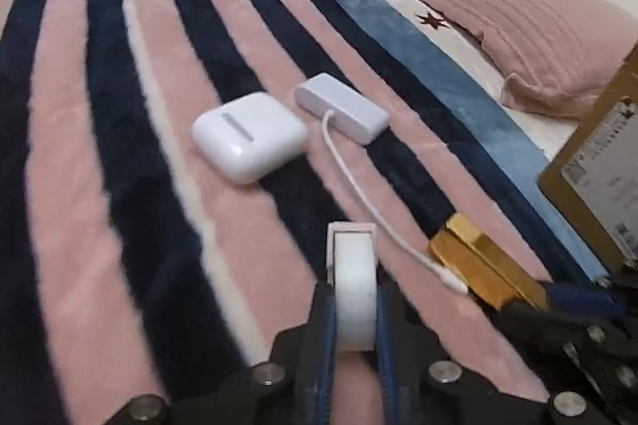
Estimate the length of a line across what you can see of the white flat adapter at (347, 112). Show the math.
Actual size ≈ 5.4 cm
Edge pixels: (302, 83), (381, 133)
Apparent size = √((381 − 302)² + (133 − 83)²) = 93 px
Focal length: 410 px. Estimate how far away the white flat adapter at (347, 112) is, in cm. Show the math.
Depth = focal length × actual size ÷ apparent size = 410 × 5.4 ÷ 93 = 23.8 cm
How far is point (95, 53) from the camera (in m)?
0.204
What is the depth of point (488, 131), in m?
0.294
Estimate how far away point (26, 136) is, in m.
0.147
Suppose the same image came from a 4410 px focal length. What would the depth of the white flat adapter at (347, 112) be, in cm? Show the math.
Depth = focal length × actual size ÷ apparent size = 4410 × 5.4 ÷ 93 = 256.1 cm
